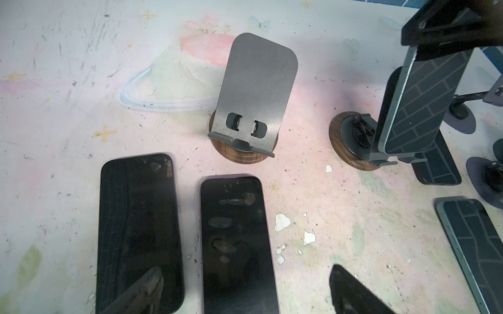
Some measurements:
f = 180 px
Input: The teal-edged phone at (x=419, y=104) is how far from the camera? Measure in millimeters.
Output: About 169 millimeters.
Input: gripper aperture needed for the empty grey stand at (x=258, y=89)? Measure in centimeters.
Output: About 7 centimeters.
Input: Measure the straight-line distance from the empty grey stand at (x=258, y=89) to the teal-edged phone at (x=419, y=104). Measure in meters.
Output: About 0.15 meters.
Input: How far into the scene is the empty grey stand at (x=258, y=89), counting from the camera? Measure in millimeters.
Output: About 175 millimeters.
